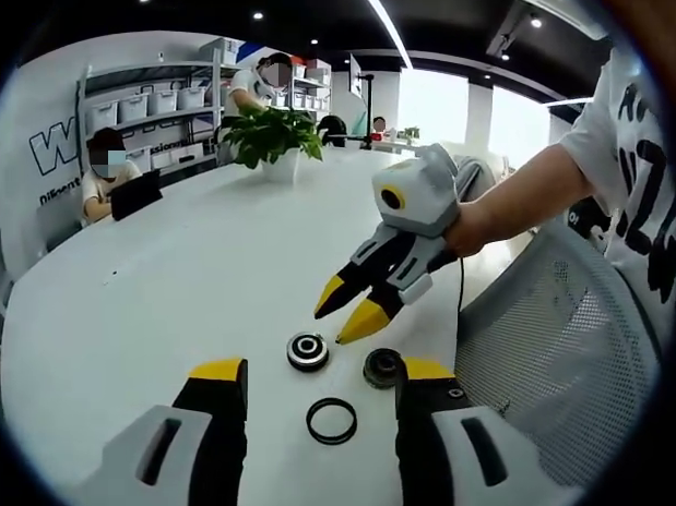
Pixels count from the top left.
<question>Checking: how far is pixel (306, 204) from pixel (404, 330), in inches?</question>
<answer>17.7 in</answer>
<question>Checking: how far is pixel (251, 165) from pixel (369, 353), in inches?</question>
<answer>29.5 in</answer>
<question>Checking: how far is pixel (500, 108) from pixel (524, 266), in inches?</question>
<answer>225.1 in</answer>
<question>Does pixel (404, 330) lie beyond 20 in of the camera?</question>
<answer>nope</answer>
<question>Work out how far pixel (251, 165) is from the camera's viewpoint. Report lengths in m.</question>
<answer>0.742 m</answer>
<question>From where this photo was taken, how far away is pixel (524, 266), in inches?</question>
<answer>8.3 in</answer>
